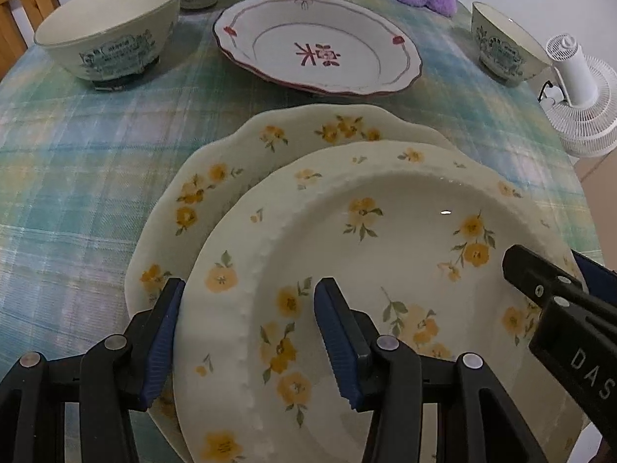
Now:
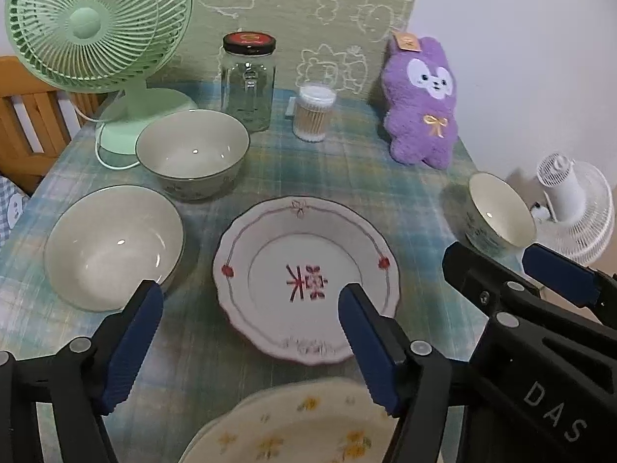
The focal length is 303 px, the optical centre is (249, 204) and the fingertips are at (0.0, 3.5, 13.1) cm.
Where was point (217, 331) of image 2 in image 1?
[218, 92]
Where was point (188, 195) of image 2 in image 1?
out of view
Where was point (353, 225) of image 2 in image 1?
[360, 15]
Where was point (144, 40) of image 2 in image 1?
out of view
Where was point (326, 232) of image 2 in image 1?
[335, 23]
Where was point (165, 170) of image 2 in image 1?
out of view
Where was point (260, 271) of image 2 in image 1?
[267, 45]
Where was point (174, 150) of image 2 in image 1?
out of view
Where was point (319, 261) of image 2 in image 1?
[329, 42]
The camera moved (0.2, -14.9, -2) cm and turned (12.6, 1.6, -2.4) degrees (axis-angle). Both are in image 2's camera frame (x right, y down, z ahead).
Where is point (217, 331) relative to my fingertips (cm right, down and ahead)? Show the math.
In image 1: (218, 92)
Lens distortion: too large to triangulate
Depth ≈ 25.1 cm
Right of the camera ≈ -2.9 cm
Down from the camera ≈ 11.3 cm
Offset = (right, down, depth) − fingertips = (-2.9, 11.3, 25.1) − (0.0, 3.5, 13.1) = (-2.9, 7.8, 12.0) cm
If I closed now, would that point be between the fingertips? no
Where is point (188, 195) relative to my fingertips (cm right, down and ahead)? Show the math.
In image 1: out of view, so can't triangulate
Depth ≈ 30.9 cm
Right of the camera = (x − centre x) × depth ÷ focal length = (188 − 249) × 30.9 ÷ 303 = -6.2 cm
Down from the camera = (y − centre y) × depth ÷ focal length = (195 − 204) × 30.9 ÷ 303 = -0.9 cm
Offset = (right, down, depth) − fingertips = (-6.2, -0.9, 30.9) − (0.0, 3.5, 13.1) = (-6.2, -4.4, 17.8) cm
If I closed now, would that point be between the fingertips? no
